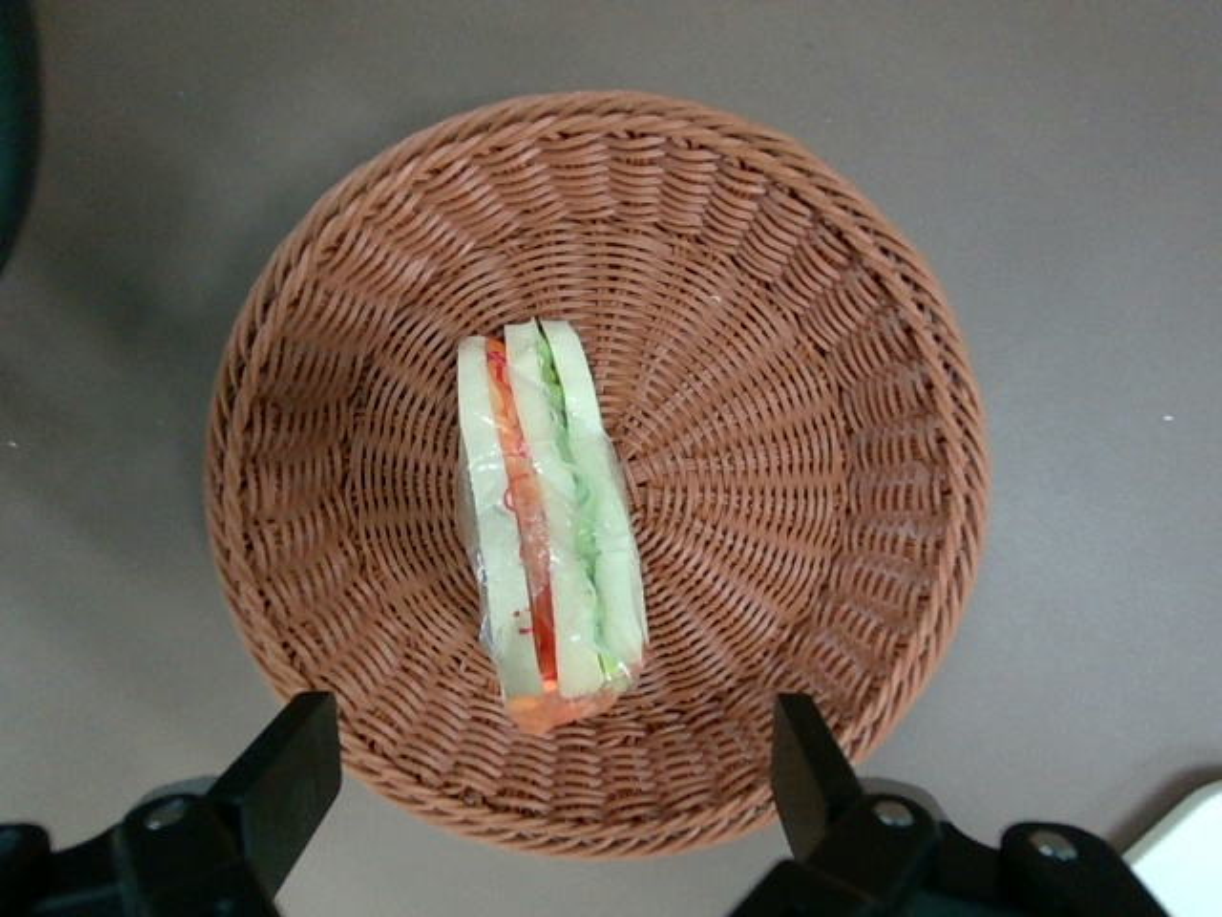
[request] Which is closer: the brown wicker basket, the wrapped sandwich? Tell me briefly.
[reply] Closer: the wrapped sandwich
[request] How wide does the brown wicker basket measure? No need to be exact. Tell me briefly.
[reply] My estimate is 29 centimetres.
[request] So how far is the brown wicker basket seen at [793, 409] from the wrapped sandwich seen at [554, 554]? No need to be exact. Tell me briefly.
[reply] I get 13 centimetres.
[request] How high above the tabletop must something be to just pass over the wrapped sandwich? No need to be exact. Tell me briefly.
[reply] It reaches 13 centimetres.
